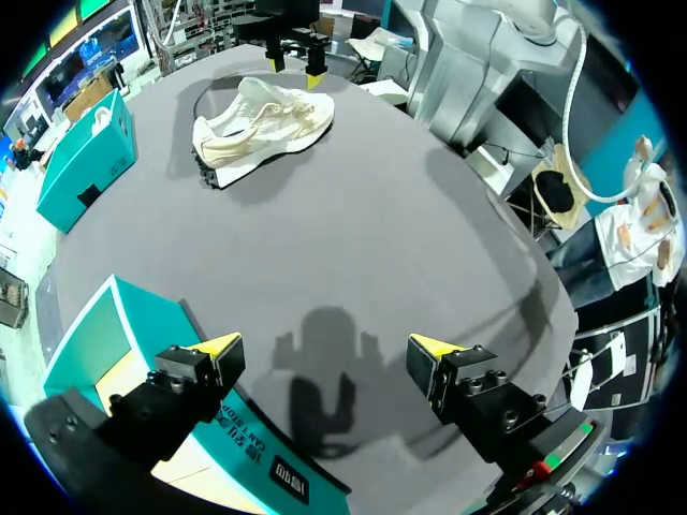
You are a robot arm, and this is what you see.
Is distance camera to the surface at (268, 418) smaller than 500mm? yes
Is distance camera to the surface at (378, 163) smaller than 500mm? yes
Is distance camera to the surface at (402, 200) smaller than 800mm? yes
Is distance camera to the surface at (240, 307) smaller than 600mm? yes
